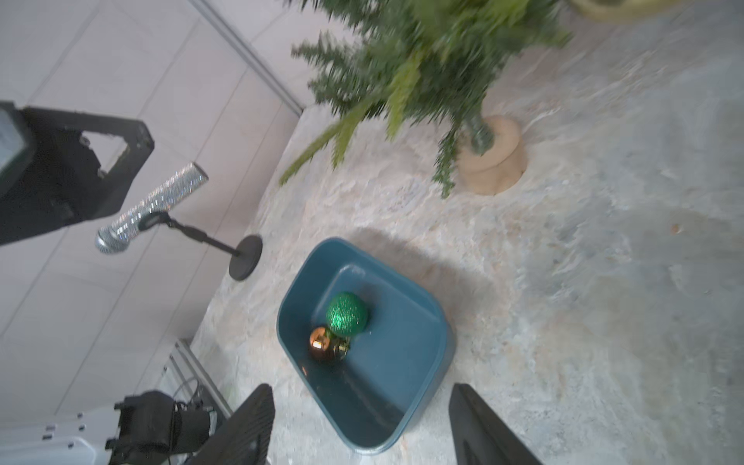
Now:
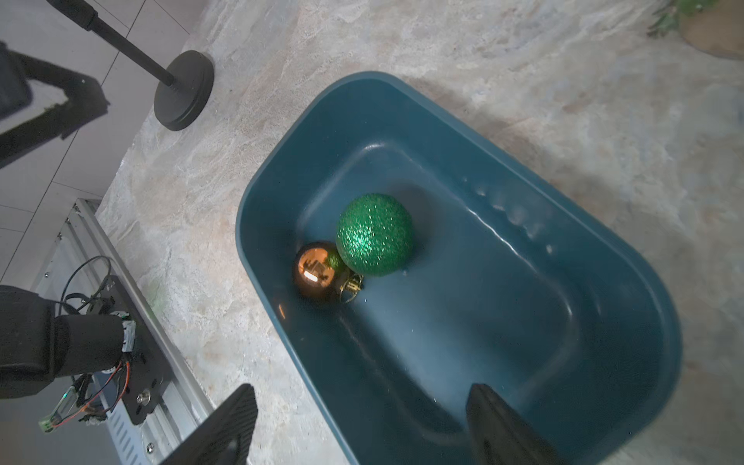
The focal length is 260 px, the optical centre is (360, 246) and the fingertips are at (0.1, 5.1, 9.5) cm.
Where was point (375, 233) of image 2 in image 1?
[345, 312]
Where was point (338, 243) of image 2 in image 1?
[328, 322]
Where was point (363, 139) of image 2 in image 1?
[339, 265]
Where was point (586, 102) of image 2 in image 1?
[438, 224]
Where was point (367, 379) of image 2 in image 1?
[356, 403]
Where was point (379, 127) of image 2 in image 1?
[344, 259]
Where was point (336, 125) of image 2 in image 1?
[324, 261]
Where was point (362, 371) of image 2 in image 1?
[353, 400]
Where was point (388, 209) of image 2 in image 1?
[349, 299]
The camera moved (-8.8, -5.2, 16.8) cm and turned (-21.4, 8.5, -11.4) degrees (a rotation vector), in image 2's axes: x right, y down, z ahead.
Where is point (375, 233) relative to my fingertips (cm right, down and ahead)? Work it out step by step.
In image 1: (345, 312)
Lens distortion: small
Corrected for the turn = (345, 312) rotated by (21.4, -8.5, 11.4) degrees = (303, 206)
Shift in x = 303 − 375 = -72 px
Pixels from centre = 303 − 360 = -57 px
Depth = (focal length × move right − pixels from centre × move ahead) ÷ shift = (260 × (-8.8) − (-57) × 16.8) ÷ (-72) = (-2288 − (-957.6)) ÷ (-72) = -1330.4 ÷ (-72) = 18.5 cm
Right of the camera = (x − centre x) × depth ÷ focal length = (375 − 360) × 18.5 ÷ 260 = 1.1 cm
Down from the camera = (y − centre y) × depth ÷ focal length = (233 − 246) × 18.5 ÷ 260 = -0.9 cm
Offset = (right, down, depth) − fingertips = (1.1, -0.9, 18.5) − (0.1, 5.1, 9.5) = (1.0, -6.0, 9.0) cm
Is that point where the fingertips would close? no
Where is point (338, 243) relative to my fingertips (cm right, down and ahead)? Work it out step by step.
In image 1: (328, 322)
Lens distortion: small
Corrected for the turn = (328, 322) rotated by (21.4, -8.5, 11.4) degrees = (284, 212)
Shift in x = 284 − 338 = -54 px
Pixels from centre = 284 − 360 = -76 px
Depth = (focal length × move right − pixels from centre × move ahead) ÷ shift = (260 × (-8.8) − (-76) × 16.8) ÷ (-54) = (-2288 − (-1276.8)) ÷ (-54) = -1011.2 ÷ (-54) = 18.7 cm
Right of the camera = (x − centre x) × depth ÷ focal length = (338 − 360) × 18.7 ÷ 260 = -1.6 cm
Down from the camera = (y − centre y) × depth ÷ focal length = (243 − 246) × 18.7 ÷ 260 = -0.2 cm
Offset = (right, down, depth) − fingertips = (-1.6, -0.2, 18.7) − (0.1, 5.1, 9.5) = (-1.7, -5.3, 9.2) cm
Is that point where the fingertips would close? no
